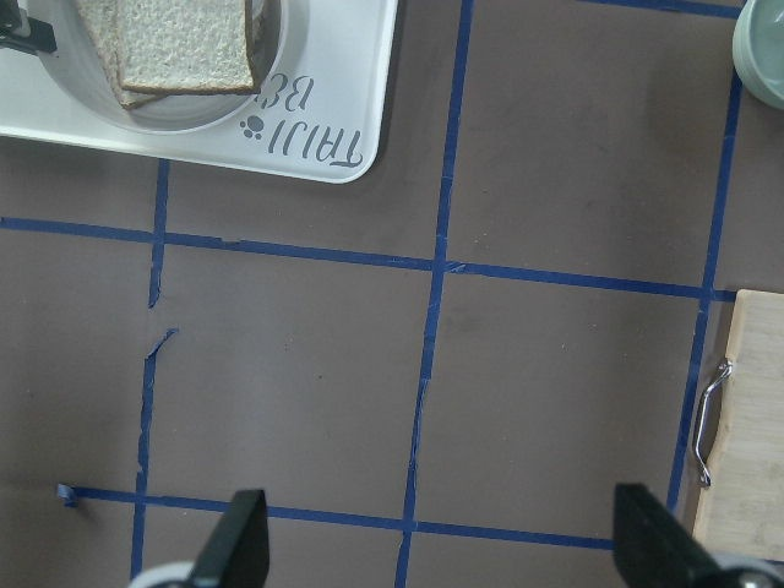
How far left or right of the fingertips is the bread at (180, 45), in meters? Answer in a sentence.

The left/right gap between the gripper fingers and the bread at (180, 45) measures 0.172 m to the left.

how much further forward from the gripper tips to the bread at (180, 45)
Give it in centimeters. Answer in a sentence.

The along-axis distance from the fingertips to the bread at (180, 45) works out to 27.9 cm.

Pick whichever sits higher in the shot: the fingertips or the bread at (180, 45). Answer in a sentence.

The bread at (180, 45) is higher in the shot.

